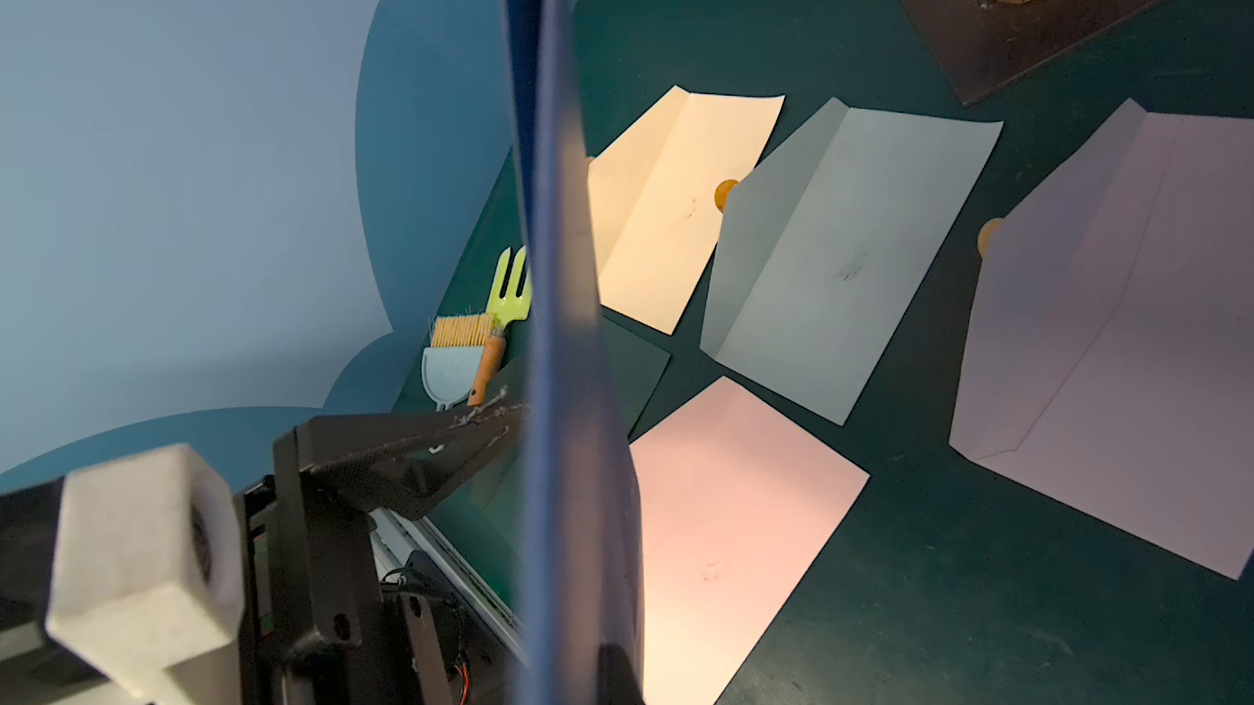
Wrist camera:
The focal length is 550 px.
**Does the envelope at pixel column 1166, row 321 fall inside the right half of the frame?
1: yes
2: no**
1

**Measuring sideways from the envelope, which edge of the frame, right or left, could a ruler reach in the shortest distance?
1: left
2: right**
2

